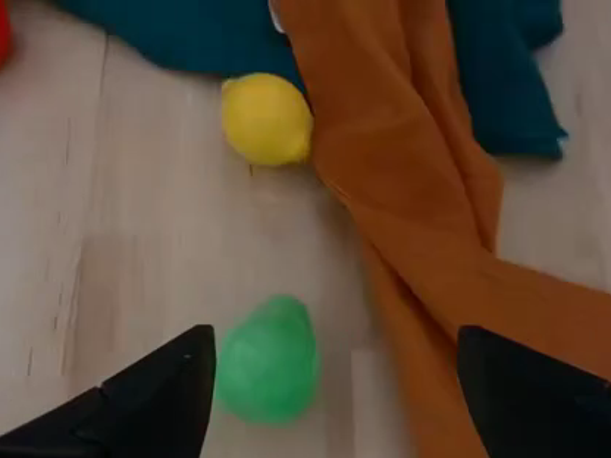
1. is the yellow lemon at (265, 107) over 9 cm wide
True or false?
False
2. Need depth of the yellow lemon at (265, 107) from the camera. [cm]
22.8 cm
